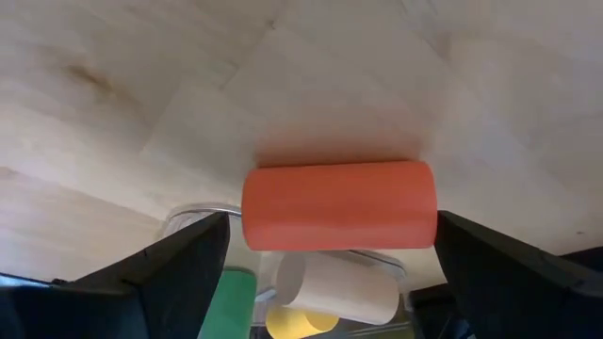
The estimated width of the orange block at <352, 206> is 1 inch.
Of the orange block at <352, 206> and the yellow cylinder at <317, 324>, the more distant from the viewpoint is the yellow cylinder.
